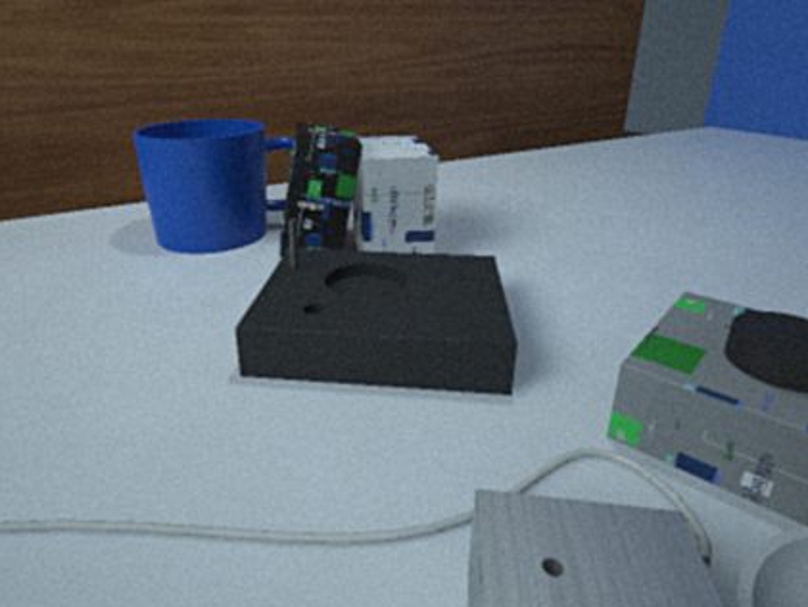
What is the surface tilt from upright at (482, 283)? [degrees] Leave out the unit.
90
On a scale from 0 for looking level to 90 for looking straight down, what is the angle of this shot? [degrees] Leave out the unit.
27
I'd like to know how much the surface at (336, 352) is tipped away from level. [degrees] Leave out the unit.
90
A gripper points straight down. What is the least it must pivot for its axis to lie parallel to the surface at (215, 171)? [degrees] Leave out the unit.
2
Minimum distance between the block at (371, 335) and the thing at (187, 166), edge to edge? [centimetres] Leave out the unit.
8.3
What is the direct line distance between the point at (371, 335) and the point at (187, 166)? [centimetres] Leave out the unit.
21.3
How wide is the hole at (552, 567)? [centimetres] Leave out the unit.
0.5
